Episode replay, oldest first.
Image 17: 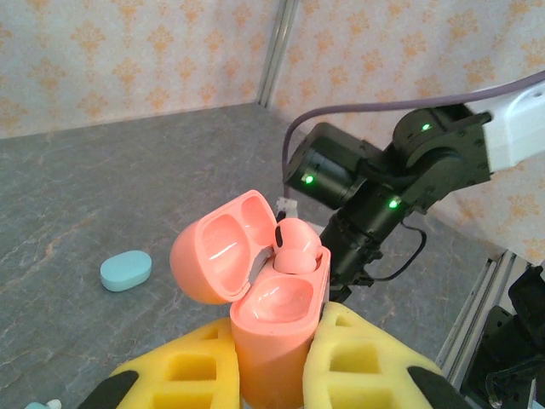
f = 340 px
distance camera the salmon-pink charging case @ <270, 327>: 7.3 cm
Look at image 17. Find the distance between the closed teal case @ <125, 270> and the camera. 39.5 cm
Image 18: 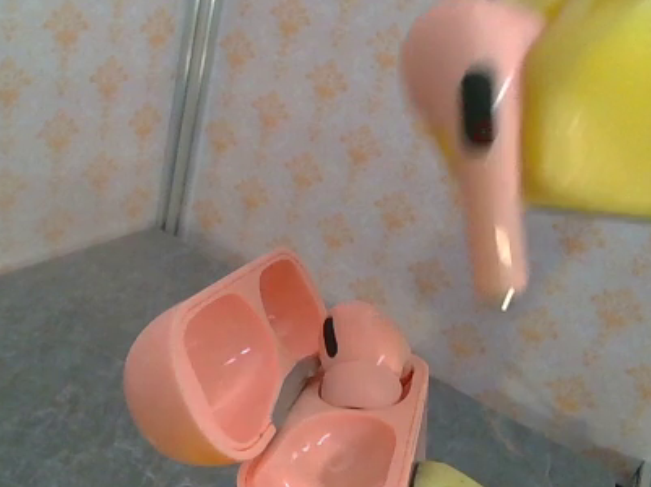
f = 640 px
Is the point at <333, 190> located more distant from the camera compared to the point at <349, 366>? yes
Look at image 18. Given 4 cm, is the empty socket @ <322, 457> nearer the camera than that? no
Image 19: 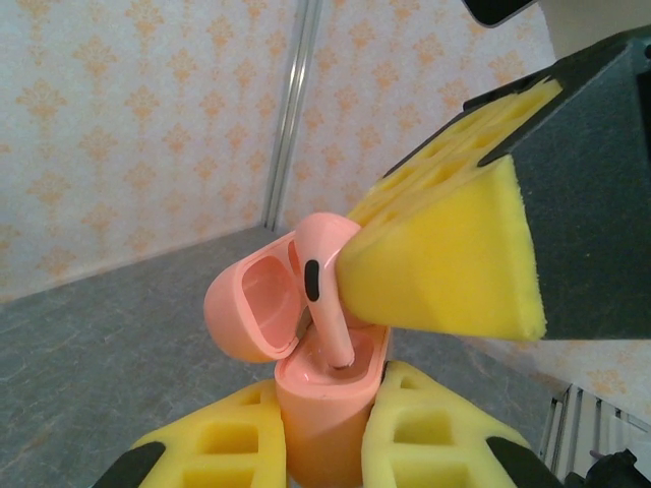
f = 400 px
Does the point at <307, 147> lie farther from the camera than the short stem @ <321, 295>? yes
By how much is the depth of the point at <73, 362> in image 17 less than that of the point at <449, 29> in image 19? 36.1 cm
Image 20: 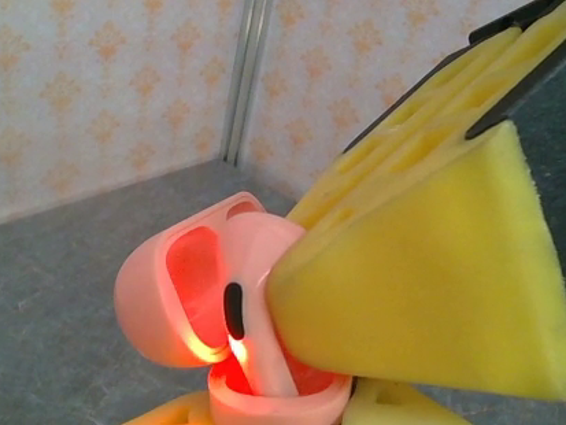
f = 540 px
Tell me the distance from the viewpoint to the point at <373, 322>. 7.1 cm
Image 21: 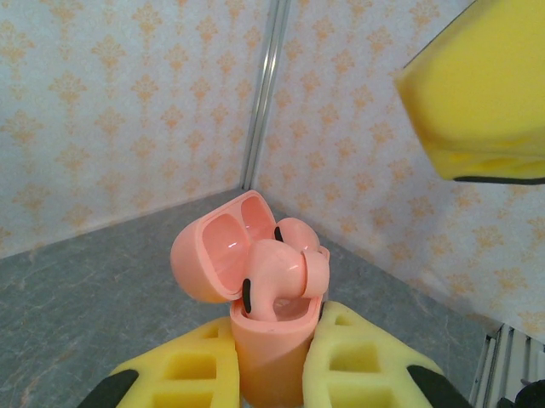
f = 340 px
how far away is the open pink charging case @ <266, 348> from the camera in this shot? 7.1 cm
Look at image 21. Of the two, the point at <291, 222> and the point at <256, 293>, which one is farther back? the point at <291, 222>
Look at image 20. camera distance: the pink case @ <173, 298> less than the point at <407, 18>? yes
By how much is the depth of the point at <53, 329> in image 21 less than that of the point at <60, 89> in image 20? 21.7 cm
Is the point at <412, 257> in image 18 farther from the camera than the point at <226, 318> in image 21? yes
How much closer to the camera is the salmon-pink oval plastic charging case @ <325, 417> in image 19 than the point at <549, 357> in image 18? 69.7 cm
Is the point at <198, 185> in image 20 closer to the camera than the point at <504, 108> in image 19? no
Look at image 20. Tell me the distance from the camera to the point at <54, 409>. 47.6 cm
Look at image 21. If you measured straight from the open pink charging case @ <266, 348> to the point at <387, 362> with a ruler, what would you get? 2.4 cm
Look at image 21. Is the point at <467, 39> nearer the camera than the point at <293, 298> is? yes
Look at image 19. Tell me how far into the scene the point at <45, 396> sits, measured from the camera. 46.4 cm
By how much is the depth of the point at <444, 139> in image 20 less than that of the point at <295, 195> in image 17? 57.8 cm
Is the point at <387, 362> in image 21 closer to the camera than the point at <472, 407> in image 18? yes
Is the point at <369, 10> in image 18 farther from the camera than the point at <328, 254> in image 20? yes
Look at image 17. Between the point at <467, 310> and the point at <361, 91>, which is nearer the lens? the point at <467, 310>
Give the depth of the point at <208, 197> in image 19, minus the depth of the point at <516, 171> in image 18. 77.3 cm
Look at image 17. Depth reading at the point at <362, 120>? 83.4 cm
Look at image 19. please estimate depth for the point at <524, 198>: 6.9 cm
